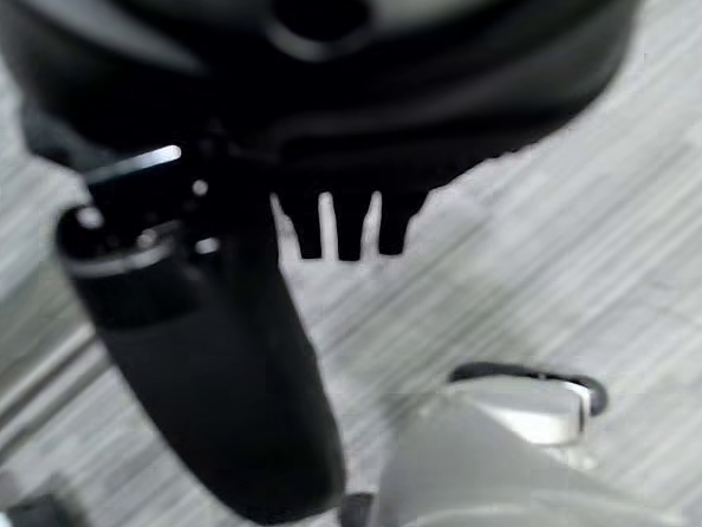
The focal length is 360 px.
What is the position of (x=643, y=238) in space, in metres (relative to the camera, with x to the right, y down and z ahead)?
(0.461, -0.040, 0.577)

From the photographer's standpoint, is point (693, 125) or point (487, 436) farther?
point (693, 125)

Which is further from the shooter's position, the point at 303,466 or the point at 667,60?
the point at 667,60

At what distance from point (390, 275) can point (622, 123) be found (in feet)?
1.506

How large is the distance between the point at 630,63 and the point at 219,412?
833 mm

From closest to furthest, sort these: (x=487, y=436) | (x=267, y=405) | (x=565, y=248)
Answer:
(x=267, y=405), (x=487, y=436), (x=565, y=248)

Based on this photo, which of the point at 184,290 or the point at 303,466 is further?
the point at 303,466

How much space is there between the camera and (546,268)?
59.0 centimetres

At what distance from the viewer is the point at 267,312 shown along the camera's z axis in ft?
0.269

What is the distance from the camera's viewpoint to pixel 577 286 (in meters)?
0.579

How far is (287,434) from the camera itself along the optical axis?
3.59 inches

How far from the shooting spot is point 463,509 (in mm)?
182

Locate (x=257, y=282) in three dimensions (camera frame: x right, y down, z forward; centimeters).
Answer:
(-2.1, 0.4, 7.9)

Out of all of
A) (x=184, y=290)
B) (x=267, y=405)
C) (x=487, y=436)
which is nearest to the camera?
(x=184, y=290)

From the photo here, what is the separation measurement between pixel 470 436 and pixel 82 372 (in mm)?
673

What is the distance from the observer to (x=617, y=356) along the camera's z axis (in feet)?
1.823

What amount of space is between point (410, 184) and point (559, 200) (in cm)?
62.8

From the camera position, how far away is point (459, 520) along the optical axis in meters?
0.176

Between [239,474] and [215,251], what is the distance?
0.063 metres

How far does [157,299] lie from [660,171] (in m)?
0.765

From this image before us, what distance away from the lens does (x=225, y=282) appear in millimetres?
67

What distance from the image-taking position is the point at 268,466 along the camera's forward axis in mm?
92

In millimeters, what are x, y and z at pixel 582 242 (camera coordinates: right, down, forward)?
(373, -33, 589)
